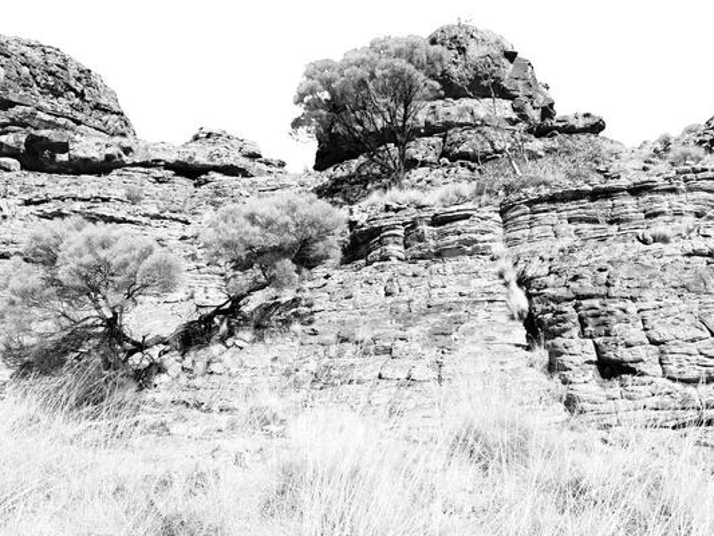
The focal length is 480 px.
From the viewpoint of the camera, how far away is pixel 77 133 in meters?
30.7

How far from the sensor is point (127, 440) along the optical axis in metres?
5.36

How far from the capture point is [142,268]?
9.51m

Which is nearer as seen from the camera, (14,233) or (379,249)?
(379,249)

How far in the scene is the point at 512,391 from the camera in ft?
17.7

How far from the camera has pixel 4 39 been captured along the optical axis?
1310 inches

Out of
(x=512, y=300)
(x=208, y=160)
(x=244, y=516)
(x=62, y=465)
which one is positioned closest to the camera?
(x=244, y=516)

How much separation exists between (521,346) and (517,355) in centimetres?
33

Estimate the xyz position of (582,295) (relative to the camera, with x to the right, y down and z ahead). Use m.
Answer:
(3.79, 0.46, 8.14)

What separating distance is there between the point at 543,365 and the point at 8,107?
3623 centimetres

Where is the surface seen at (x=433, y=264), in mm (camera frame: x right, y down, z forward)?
(1711, -76, 10802)

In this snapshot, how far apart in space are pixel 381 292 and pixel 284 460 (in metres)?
6.82

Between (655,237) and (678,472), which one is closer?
(678,472)

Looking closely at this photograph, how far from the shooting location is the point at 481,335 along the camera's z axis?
8.24m

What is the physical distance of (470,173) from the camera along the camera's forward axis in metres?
21.6

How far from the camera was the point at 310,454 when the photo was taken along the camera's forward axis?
3.54 m

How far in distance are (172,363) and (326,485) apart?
733 cm

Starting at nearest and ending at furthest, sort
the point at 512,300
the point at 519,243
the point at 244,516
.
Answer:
the point at 244,516
the point at 512,300
the point at 519,243

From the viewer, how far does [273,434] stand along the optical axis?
5.54 meters

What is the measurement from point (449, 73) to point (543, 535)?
28.9 m

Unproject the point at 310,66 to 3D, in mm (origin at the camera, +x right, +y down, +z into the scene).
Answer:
(-2144, -9189, 21828)

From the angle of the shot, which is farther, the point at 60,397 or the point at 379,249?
the point at 379,249

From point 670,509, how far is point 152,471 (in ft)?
12.7
